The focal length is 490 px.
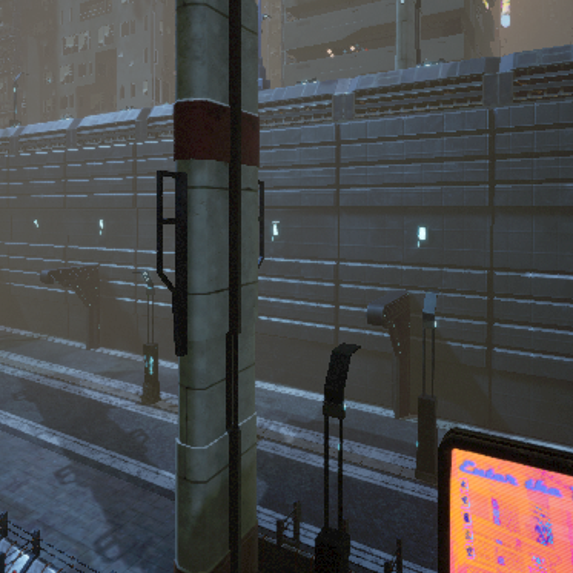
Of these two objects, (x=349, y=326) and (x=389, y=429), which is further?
(x=349, y=326)

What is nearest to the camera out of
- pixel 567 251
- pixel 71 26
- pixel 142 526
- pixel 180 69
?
pixel 180 69

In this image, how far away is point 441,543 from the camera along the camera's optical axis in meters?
7.98

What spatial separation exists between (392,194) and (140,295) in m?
15.0

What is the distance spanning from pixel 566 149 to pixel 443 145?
13.1 ft

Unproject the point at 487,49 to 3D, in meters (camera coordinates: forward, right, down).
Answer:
(38.44, 15.97, -19.01)

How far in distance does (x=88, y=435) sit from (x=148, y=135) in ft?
52.1

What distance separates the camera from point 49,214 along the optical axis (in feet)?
99.6

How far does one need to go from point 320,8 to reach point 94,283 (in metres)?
24.5

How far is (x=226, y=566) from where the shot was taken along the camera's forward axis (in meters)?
10.7

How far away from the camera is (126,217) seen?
27239mm

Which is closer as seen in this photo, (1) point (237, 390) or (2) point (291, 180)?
(1) point (237, 390)

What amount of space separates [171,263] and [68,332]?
1003cm

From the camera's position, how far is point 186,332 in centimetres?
935

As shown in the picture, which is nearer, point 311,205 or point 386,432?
point 386,432

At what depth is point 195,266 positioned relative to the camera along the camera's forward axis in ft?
30.1

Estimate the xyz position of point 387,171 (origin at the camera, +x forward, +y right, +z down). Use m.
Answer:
(19.97, 4.08, -4.79)

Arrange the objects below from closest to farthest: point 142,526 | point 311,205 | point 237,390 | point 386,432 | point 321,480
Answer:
point 237,390, point 142,526, point 321,480, point 386,432, point 311,205

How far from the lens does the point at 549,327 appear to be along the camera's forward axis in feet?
60.7

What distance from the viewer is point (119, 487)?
49.4 ft

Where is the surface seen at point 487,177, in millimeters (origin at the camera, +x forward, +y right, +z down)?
(18376, 7340, -4125)

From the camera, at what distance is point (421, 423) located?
1594 centimetres

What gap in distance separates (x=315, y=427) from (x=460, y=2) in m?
25.4
